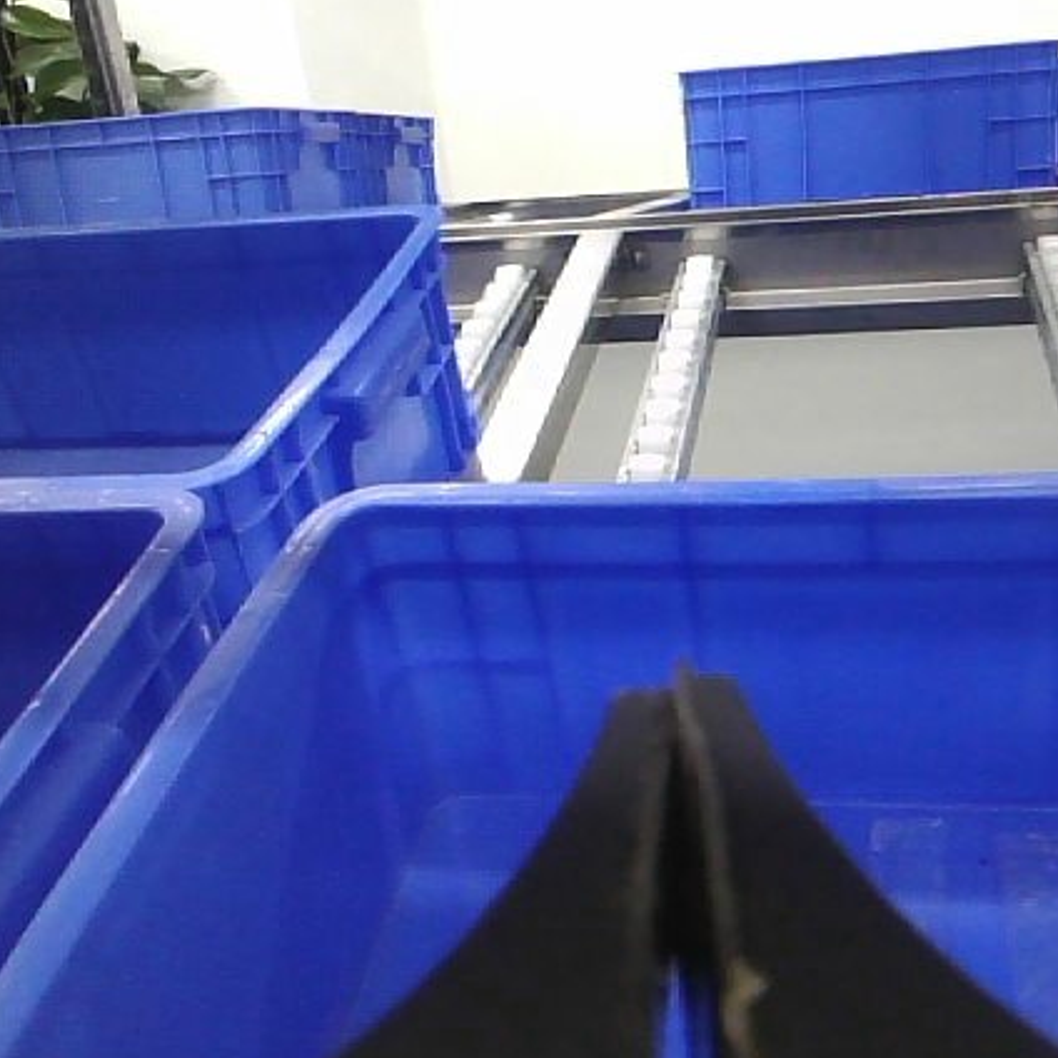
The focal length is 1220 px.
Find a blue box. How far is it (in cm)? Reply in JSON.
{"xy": [939, 121], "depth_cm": 134.2}
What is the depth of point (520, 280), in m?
1.069
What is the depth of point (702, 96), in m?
1.361
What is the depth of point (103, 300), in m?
0.809
